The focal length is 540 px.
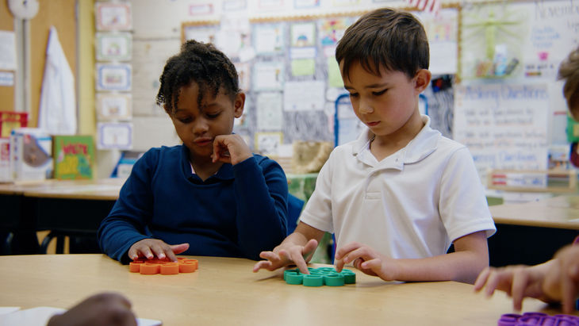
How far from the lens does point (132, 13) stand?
5.03m

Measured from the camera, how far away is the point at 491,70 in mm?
3941

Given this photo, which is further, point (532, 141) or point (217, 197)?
point (532, 141)

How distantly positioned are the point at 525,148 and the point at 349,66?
313 centimetres

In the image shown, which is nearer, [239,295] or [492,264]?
[239,295]

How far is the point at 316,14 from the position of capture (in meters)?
4.50

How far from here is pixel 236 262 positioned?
1161 millimetres

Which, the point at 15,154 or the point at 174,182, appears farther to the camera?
the point at 15,154

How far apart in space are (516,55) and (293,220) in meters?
2.94

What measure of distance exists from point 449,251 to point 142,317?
4.37ft

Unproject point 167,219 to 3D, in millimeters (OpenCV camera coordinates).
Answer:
(-301, 139, 1344)

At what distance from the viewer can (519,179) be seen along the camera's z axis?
150 inches

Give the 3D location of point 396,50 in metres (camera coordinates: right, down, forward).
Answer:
(0.23, -0.24, 1.16)

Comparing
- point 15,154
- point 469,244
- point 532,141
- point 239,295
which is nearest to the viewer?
point 239,295

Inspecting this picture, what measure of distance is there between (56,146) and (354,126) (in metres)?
1.78

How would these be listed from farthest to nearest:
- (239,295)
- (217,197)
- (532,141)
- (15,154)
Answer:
(532,141)
(15,154)
(217,197)
(239,295)

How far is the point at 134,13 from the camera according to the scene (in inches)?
197

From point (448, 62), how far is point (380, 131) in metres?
3.11

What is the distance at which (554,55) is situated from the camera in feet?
12.5

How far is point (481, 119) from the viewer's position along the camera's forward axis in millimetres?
3992

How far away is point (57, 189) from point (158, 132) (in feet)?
8.02

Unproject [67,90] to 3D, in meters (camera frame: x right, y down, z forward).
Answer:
(-1.89, -0.62, 4.62)

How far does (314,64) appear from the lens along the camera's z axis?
4523 mm
